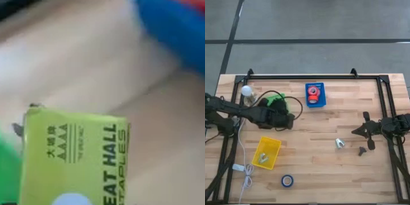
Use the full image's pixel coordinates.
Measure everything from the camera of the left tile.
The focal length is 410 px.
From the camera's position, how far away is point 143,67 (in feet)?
1.042

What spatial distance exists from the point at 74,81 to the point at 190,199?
122 mm

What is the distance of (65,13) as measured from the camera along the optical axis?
36.2 centimetres

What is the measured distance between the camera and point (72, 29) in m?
0.350

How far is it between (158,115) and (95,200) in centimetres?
19.6

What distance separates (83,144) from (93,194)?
0.044 feet

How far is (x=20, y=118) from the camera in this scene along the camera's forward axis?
298mm

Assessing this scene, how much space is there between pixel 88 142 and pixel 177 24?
18.4 centimetres

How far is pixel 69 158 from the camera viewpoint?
10.3 centimetres

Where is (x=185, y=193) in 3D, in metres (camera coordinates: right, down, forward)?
(0.049, 0.055, 0.255)

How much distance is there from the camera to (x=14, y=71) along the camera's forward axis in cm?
32.7

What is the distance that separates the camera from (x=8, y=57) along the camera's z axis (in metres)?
0.338

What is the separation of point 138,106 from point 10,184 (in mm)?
110

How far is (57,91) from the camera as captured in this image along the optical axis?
0.310 meters

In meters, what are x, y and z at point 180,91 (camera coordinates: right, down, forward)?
(0.052, -0.006, 0.301)

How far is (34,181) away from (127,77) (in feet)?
0.720

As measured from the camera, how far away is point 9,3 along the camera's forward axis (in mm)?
360

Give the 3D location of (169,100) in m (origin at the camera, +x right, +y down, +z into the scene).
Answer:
(0.044, 0.000, 0.297)
